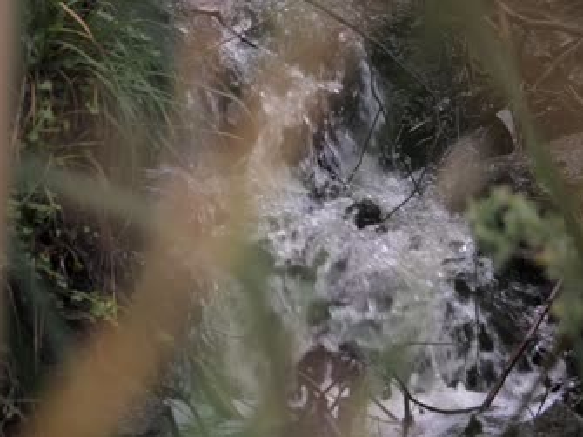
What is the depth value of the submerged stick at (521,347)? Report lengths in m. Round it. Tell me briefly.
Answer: Somewhere near 2.8 m.
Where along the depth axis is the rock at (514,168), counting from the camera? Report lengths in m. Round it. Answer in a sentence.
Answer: That's 4.0 m.
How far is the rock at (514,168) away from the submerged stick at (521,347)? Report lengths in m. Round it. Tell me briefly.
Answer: 1.3 m or so.
